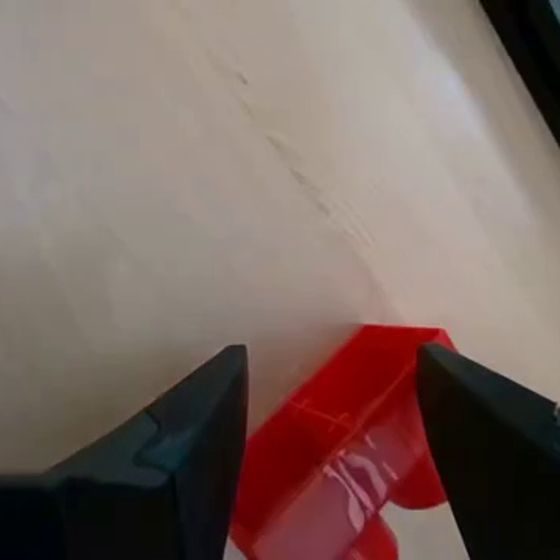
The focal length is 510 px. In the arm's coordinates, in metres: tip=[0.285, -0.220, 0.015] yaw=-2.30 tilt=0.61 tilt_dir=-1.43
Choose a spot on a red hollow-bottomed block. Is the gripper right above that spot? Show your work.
Red hollow-bottomed block: pixel (336, 453)
Where the gripper would land: (280, 360)
Gap right in the image ≈ -0.001 m
Gap up in the image ≈ -0.017 m
Image right, in the arm's axes = (cos(yaw), sin(yaw)) = (cos(-2.30), sin(-2.30)) = (-0.666, -0.746)
Image up, in the arm's axes = (-sin(yaw), cos(yaw)) = (0.746, -0.666)
Move = gap right * image right + gap up * image up = -0.001 * (-0.666, -0.746) + (-0.017) * (0.746, -0.666) = (-0.012, 0.012) m
Goal = tip + move = (0.285, -0.220) + (-0.012, 0.012) = (0.273, -0.208) m
Length of the move = sqrt((-0.012)^2 + 0.012^2) = 0.017 m
Lined up (within 0.02 m)? 0.017 < 0.02, so yes
